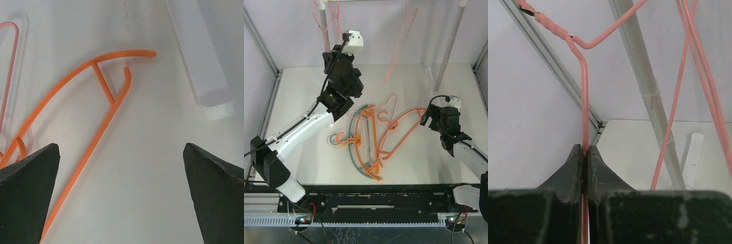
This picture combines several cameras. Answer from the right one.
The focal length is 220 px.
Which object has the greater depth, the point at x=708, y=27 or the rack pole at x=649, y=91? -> That's the point at x=708, y=27.
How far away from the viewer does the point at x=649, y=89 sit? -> The point at x=649, y=89 sits about 0.269 metres away.
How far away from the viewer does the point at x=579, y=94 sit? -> Close to 0.755 metres.
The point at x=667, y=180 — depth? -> Looks like 0.577 metres.
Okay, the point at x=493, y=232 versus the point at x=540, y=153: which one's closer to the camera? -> the point at x=493, y=232
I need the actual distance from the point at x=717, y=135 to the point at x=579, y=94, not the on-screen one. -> About 0.437 metres apart.
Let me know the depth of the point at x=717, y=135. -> 0.606 metres or so.
